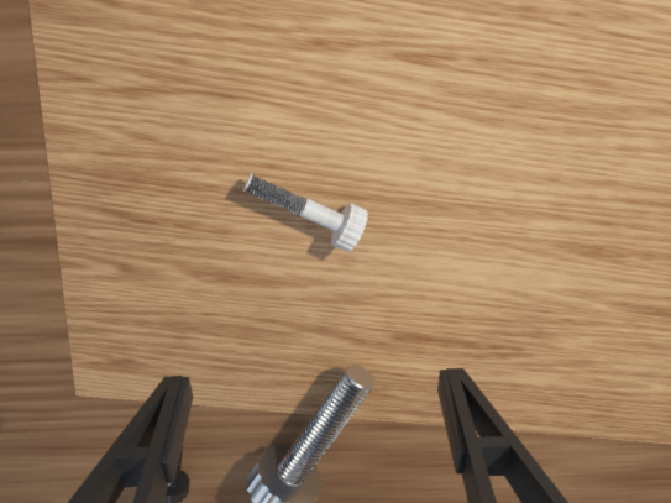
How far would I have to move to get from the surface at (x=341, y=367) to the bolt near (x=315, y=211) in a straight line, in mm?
Approximately 97 millimetres.
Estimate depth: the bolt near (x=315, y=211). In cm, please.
Approximately 25.2 centimetres.
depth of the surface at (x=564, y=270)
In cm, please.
Approximately 28.4 centimetres.
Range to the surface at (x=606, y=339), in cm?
Approximately 30.5 centimetres.
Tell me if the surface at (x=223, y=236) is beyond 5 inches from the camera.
Yep.
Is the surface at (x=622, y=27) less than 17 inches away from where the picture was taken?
Yep.
